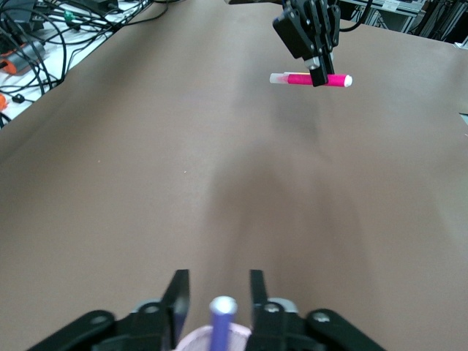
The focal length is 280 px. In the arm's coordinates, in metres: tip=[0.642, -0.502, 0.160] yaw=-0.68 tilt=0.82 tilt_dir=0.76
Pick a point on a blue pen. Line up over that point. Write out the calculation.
Blue pen: at (223, 307)
Going straight down, the gripper lands at: (213, 307)
Gap right in the picture ≈ 0.006 m
Gap up in the picture ≈ 0.000 m
Picture right, in the arm's axes = (cos(yaw), sin(yaw)) = (cos(-0.68), sin(-0.68)) = (0.778, -0.629)
Picture up, in the arm's axes = (-sin(yaw), cos(yaw)) = (0.629, 0.778)
Move = gap right × picture right + gap up × picture up = 0.006 × (0.778, -0.629) + 0.000 × (0.629, 0.778) = (0.005, -0.004) m
Goal = tip + move = (0.642, -0.502) + (0.005, -0.004) = (0.647, -0.506) m
Distance to move = √(0.005² + (-0.004)²) = 0.006 m
Lined up to begin with (within 0.02 m)? 0.006 < 0.02, so yes
